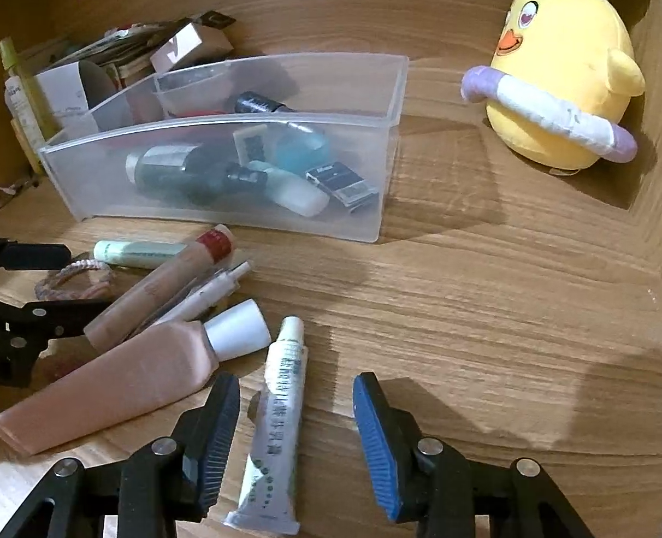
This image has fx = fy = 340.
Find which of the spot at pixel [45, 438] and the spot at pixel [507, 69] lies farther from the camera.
The spot at pixel [507, 69]
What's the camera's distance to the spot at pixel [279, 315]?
6.2 inches
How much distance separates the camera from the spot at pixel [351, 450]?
4.4 inches
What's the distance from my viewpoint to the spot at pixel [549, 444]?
4.1 inches
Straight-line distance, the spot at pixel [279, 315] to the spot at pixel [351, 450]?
2.8 inches
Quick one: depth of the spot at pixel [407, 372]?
5.2 inches
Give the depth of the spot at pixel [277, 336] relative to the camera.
5.8 inches
